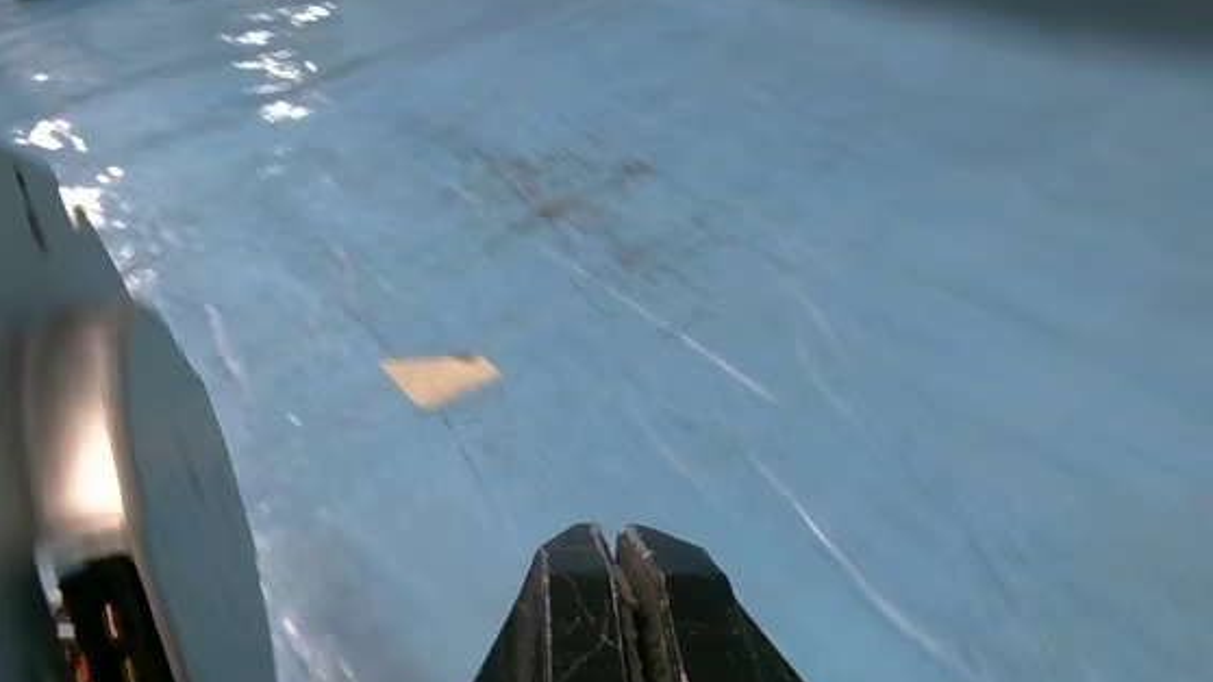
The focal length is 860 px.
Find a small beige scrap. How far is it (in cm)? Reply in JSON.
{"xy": [433, 383], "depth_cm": 23.4}
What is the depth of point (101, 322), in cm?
9.7
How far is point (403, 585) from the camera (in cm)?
18.5
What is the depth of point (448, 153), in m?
0.33
